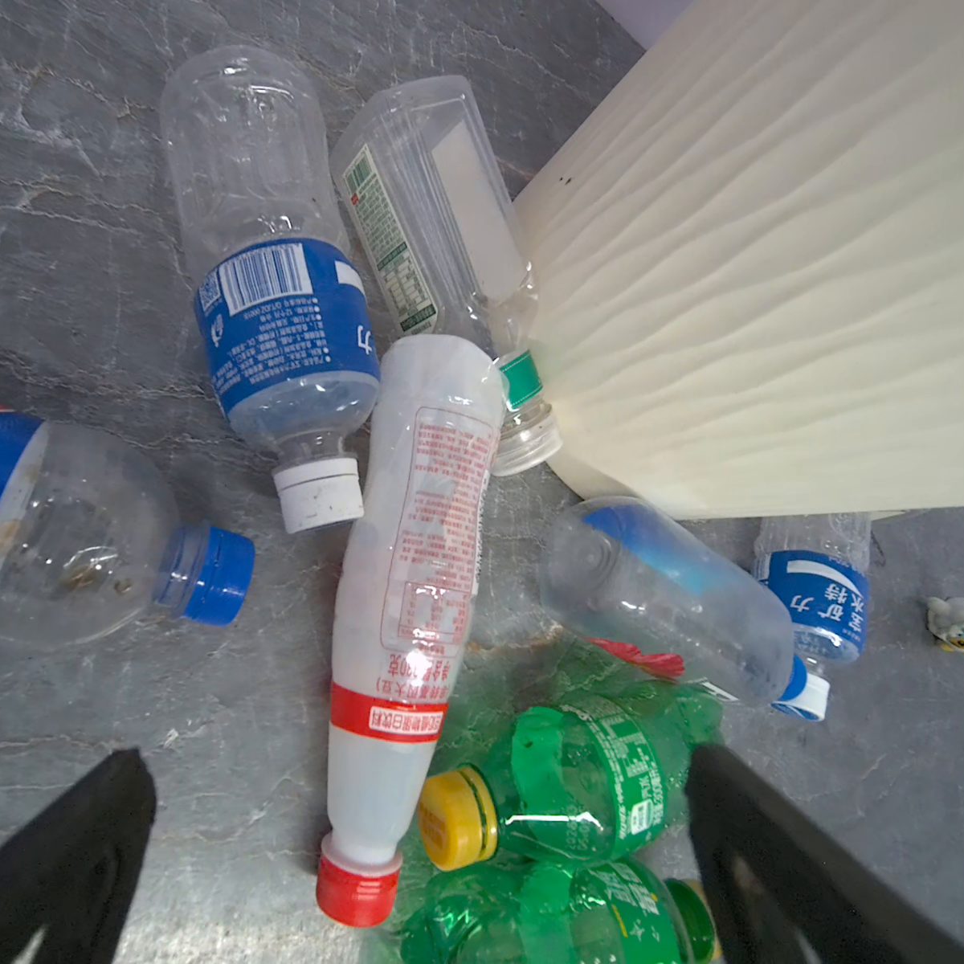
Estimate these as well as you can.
[request] To slide the white cap near [320, 487] to the horizontal centre of the photo, which way should it move, left or right?
[reply] Right
[request] Which side of the photo, bottom or top, should a crop start from so that the green bottle near [571, 794] disappears before the white cap near [320, 487]?
[reply] Bottom
[request] Excluding the object nearer the right edge of the view, which one remains, the green bottle near [571, 794] or the white cap near [320, 487]?
[reply] The white cap
